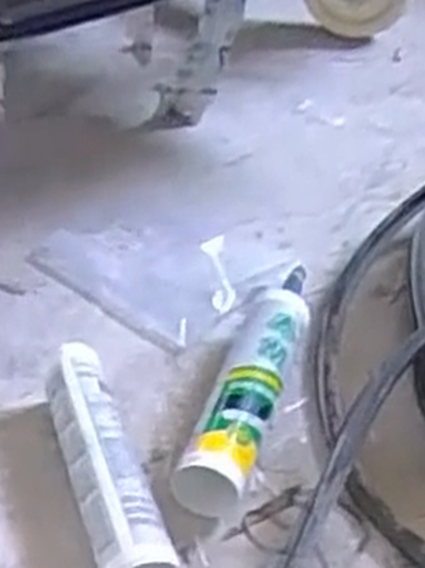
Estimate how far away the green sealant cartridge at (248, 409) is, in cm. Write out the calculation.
Opposite edges: (303, 267), (192, 514)
Physical span ≈ 20.8 cm
Span in pixels = √((303 - 192)² + (514 - 267)²) = 271 px
Focal length ≈ 1100 px
Distance from the camera = focal length × physical span / span in pixels = 1100 × 20.8 / 271 = 84.4 cm
